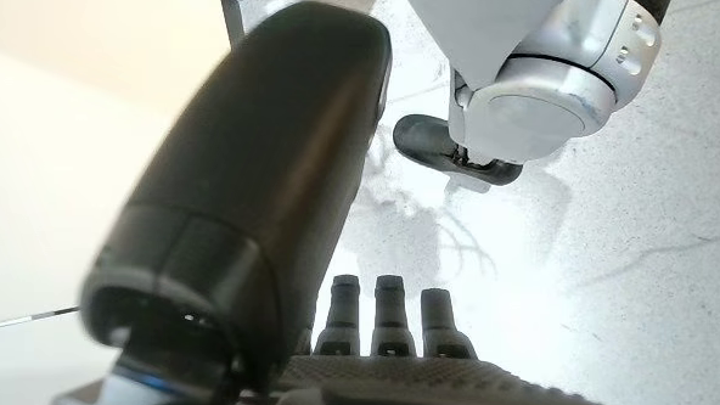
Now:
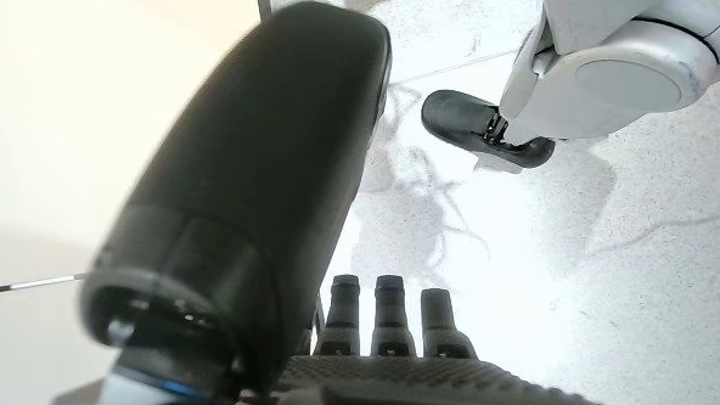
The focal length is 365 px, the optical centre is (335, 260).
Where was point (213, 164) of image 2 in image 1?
on the gripper
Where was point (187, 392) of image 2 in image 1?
on the gripper
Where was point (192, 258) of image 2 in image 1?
on the gripper
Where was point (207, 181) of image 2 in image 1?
on the gripper
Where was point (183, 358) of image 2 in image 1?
on the gripper
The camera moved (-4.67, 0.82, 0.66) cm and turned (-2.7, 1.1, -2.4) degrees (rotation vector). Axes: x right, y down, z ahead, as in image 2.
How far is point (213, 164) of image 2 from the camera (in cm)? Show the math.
In image 1: it moves with the camera, so can't triangulate
Depth by eye ≈ 5.1 cm
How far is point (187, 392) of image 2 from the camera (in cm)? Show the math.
In image 1: it moves with the camera, so can't triangulate
Depth by eye ≈ 5.6 cm
